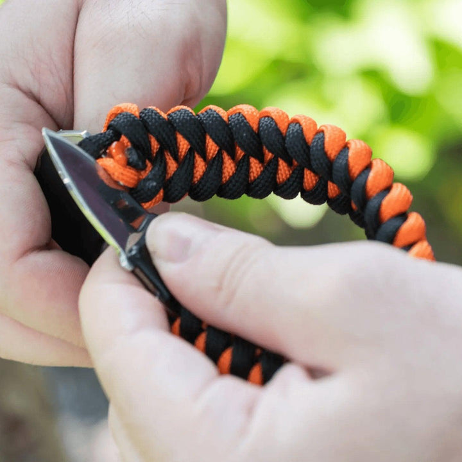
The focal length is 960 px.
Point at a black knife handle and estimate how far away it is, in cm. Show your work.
Pixel: (151, 275)
Opposite edges: (133, 245), (176, 316)
Size in the image = √((176 - 133)² + (316 - 245)²) = 83 px
Physical size ≈ 1.9 cm
Depth = focal length × physical size / size in the image = 960 × 1.9 / 83 = 22.0 cm
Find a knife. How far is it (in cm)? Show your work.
Pixel: (108, 212)
Opposite edges: (47, 128), (179, 313)
Size in the image = √((179 - 47)² + (313 - 128)²) = 227 px
Physical size ≈ 5.3 cm
Depth = focal length × physical size / size in the image = 960 × 5.3 / 227 = 22.4 cm
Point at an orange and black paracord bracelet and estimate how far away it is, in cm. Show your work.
Pixel: (251, 173)
Opposite edges: (85, 140), (423, 235)
Size in the image = √((423 - 85)² + (235 - 140)²) = 351 px
Physical size ≈ 8.8 cm
Depth = focal length × physical size / size in the image = 960 × 8.8 / 351 = 24.1 cm
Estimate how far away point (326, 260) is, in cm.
20.3
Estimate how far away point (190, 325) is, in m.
0.217
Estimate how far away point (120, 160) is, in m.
0.236
